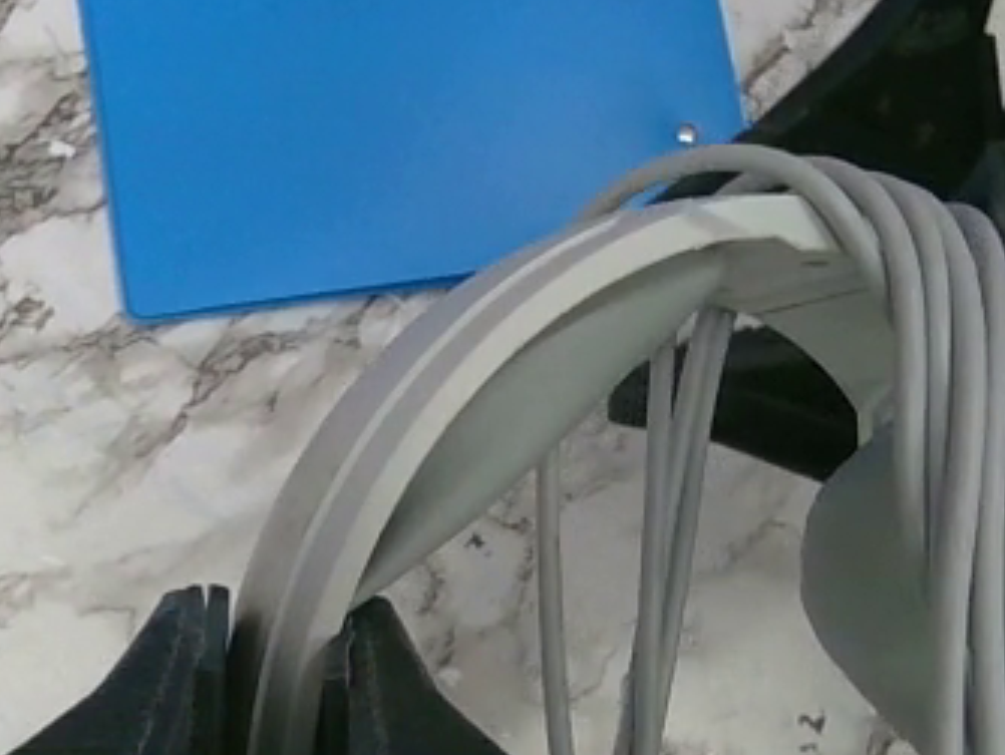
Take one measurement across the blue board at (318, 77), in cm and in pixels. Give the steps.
Actual size ≈ 22.5 cm
Edge pixels: (98, 105), (722, 27)
Size in pixels = √((722 - 98)² + (105 - 27)²) = 629 px
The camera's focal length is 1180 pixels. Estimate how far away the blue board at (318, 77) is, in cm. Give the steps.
Distance = focal length · actual size / size in pixels = 1180 · 22.5 / 629 = 42.2 cm
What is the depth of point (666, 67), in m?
0.421
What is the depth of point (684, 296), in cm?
15.4
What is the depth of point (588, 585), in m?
0.411
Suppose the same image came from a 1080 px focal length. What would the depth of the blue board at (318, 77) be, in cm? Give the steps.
Distance = focal length · actual size / size in pixels = 1080 · 22.5 / 629 = 38.6 cm
